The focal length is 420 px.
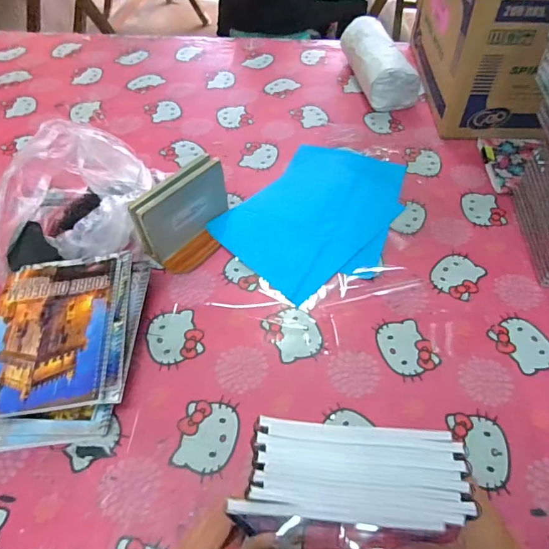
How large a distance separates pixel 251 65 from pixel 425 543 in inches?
39.63

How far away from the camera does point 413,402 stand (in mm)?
539

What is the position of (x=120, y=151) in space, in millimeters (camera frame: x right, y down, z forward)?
(-244, -199, 684)

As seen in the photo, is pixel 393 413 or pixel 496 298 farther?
pixel 496 298

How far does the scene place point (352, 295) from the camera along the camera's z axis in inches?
24.63

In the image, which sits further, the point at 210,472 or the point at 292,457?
the point at 210,472

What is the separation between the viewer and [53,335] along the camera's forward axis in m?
0.552

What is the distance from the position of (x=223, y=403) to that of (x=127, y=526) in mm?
154

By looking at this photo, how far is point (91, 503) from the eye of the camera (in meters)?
0.502

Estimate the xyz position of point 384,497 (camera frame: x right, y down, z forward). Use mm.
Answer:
(79, 157, 311)

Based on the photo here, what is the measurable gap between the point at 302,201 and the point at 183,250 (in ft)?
0.728

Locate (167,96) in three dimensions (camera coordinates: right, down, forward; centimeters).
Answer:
(-24.0, -40.3, 94.5)

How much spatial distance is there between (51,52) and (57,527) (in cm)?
106.4

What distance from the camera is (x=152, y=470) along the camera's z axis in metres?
0.515

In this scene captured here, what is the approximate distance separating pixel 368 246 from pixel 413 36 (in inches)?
26.02

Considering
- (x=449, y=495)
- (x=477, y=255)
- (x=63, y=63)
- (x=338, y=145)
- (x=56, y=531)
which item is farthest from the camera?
(x=63, y=63)

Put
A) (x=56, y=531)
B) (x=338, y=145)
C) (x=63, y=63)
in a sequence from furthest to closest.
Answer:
(x=63, y=63), (x=338, y=145), (x=56, y=531)

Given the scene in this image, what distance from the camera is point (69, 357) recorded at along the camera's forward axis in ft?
1.753

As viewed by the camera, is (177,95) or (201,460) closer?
(201,460)

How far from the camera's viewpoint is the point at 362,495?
0.313 meters

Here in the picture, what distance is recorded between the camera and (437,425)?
0.520 metres

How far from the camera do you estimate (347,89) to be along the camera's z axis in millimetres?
929

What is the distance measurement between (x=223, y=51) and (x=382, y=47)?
0.421 metres
